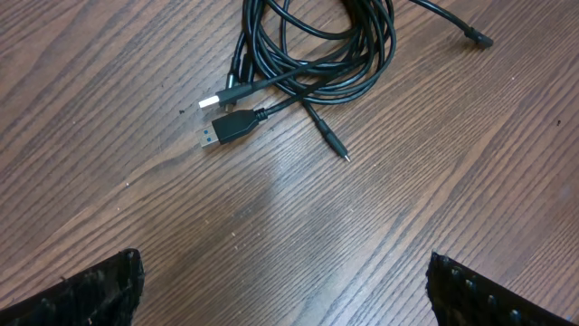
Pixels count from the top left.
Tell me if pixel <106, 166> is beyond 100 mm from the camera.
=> Yes
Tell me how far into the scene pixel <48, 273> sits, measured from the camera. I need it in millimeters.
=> 211
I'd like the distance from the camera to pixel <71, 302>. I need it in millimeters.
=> 65
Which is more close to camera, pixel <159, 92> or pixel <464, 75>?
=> pixel <159, 92>
